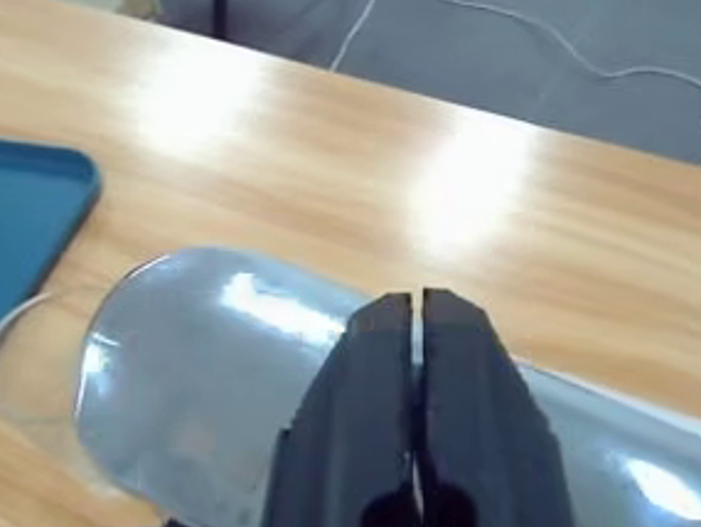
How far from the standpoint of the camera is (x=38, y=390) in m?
0.405

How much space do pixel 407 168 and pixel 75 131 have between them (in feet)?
0.798

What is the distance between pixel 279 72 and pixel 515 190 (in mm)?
214

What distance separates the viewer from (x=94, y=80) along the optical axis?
596 mm

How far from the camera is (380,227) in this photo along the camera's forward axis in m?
0.463

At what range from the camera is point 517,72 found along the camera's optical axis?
5.897 ft

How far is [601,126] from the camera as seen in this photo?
1.641 meters

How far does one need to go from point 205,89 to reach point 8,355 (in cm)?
25.1

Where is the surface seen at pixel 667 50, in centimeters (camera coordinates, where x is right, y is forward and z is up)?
(76.2, 179.7, 50.7)

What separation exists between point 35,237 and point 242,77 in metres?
0.197

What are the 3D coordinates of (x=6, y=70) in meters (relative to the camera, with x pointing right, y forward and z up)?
(-0.268, 0.614, 0.148)

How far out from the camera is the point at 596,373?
377 mm

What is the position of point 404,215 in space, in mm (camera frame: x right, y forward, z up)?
(34, 468, 30)

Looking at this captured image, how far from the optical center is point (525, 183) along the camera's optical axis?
477mm

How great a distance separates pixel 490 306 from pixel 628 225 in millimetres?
106

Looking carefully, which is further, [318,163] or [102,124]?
[102,124]

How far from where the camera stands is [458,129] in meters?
0.519

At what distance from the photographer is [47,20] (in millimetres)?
655

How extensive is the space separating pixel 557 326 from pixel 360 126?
21.3 centimetres
